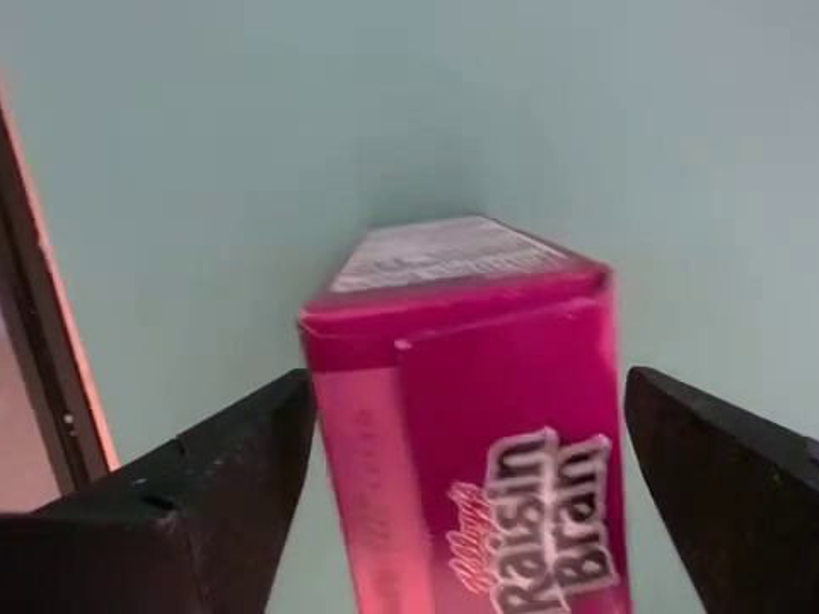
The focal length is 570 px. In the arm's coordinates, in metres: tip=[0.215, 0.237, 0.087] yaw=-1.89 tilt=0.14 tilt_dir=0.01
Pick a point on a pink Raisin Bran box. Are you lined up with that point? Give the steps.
Pink Raisin Bran box: at (470, 410)
Where the gripper would land: (503, 397)
Offset right in the picture ≈ -0.007 m
Offset up in the picture ≈ 0.008 m (as if seen from straight overhead; perspective puts the point's pixel below the landing spot)
Picture right, in the arm's axes = (cos(yaw), sin(yaw)) = (cos(-1.89), sin(-1.89)) = (-0.314, -0.949)
Picture up, in the arm's axes = (-sin(yaw), cos(yaw)) = (0.949, -0.314)
Move = offset right * picture right + offset up * picture up = -0.007 * (-0.314, -0.949) + 0.008 * (0.949, -0.314) = (0.010, 0.004) m
Target = tip + move = (0.215, 0.237) + (0.010, 0.004) = (0.225, 0.241) m
Length of the move = sqrt(0.010^2 + 0.004^2) = 0.011 m
Lined up (within 0.02 m)? 0.011 < 0.02, so yes
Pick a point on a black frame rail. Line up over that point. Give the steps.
Black frame rail: at (7, 272)
Where the gripper would land: (503, 397)
Offset right in the picture ≈ -0.168 m
Offset up in the picture ≈ 0.008 m
Picture right, in the arm's axes = (cos(yaw), sin(yaw)) = (cos(-1.89), sin(-1.89)) = (-0.314, -0.949)
Picture up, in the arm's axes = (-sin(yaw), cos(yaw)) = (0.949, -0.314)
Move = offset right * picture right + offset up * picture up = -0.168 * (-0.314, -0.949) + 0.008 * (0.949, -0.314) = (0.060, 0.157) m
Target = tip + move = (0.215, 0.237) + (0.060, 0.157) = (0.275, 0.394) m
Length of the move = sqrt(0.060^2 + 0.157^2) = 0.168 m
Lined up already (within 0.02 m)? 0.168 >= 0.02, so no
